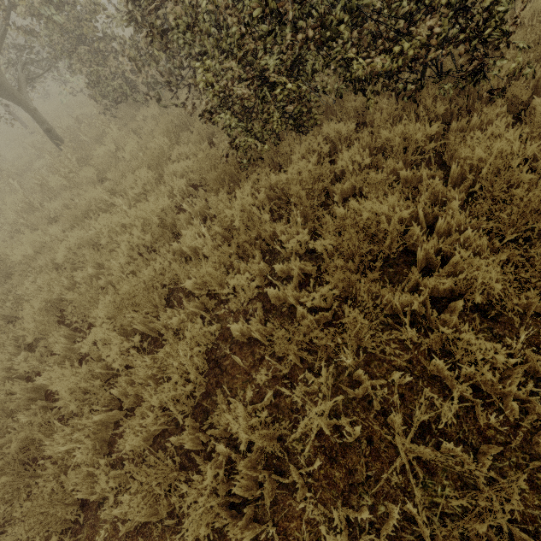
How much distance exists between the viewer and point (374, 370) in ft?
8.52

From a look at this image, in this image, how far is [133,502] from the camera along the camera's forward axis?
2.33 meters

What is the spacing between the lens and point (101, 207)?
5.83m

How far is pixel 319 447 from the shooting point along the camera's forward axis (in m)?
2.41

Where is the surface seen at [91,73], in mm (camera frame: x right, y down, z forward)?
(-4531, -4986, 6937)

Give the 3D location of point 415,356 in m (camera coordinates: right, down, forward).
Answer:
(1.36, 0.81, 2.55)

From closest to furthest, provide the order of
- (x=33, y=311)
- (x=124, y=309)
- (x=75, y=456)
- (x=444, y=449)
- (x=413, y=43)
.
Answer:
1. (x=444, y=449)
2. (x=413, y=43)
3. (x=75, y=456)
4. (x=124, y=309)
5. (x=33, y=311)

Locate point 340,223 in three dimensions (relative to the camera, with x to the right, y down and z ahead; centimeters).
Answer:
(89, -60, 349)

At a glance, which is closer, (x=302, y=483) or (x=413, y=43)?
(x=302, y=483)

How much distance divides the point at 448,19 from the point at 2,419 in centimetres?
675

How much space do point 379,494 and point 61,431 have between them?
3.31 metres

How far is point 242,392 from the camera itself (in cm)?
288

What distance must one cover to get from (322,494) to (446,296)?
2.12 m

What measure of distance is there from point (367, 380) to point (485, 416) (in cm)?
81

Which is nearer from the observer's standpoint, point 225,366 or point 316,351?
point 316,351

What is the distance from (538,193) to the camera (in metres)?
2.36

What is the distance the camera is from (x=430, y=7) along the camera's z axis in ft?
9.66

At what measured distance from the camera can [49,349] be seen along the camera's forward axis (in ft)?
13.7

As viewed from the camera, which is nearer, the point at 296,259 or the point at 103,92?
the point at 296,259

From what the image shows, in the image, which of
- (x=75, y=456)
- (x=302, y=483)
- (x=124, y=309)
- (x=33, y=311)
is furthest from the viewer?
(x=33, y=311)

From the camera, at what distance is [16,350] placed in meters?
4.18

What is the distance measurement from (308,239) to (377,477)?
2.39m

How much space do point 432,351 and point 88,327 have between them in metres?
4.64
